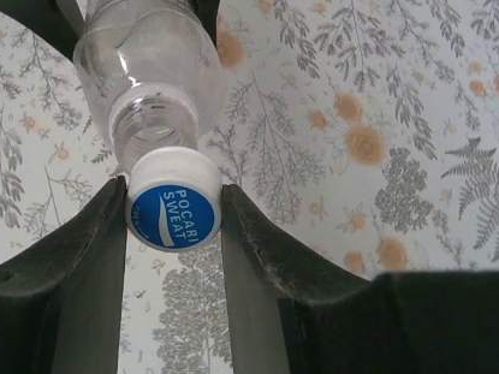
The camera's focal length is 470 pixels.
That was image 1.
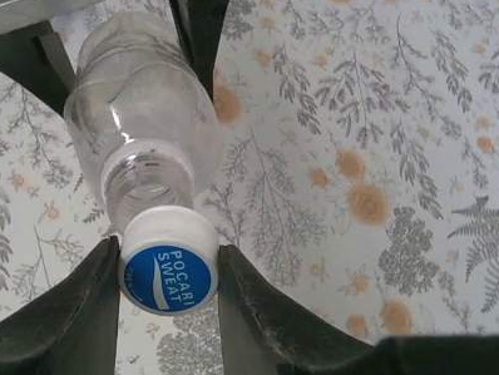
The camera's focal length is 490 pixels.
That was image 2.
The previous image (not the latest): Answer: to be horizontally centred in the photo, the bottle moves right.
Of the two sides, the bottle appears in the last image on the left.
